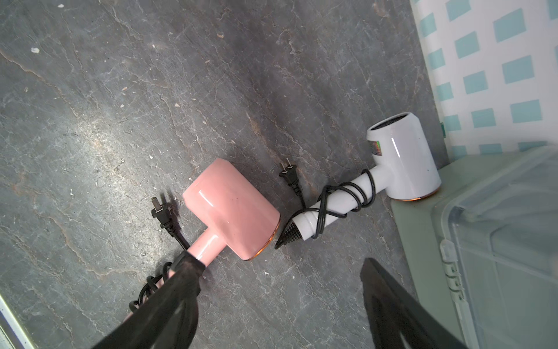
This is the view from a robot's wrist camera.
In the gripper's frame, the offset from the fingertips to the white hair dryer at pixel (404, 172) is 187 mm to the right, 43 mm down and 191 mm forward.
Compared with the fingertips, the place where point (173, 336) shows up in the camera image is lower.
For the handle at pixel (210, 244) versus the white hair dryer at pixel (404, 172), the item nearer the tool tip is the handle.
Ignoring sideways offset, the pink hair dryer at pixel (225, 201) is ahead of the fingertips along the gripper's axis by 124 mm.
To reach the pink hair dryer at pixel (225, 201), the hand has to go left.
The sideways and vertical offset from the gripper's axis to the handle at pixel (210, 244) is 84 mm to the left and 104 mm down.
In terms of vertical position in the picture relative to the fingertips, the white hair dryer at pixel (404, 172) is further up.
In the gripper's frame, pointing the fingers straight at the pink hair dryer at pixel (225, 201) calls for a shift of 58 mm to the left and 45 mm down.
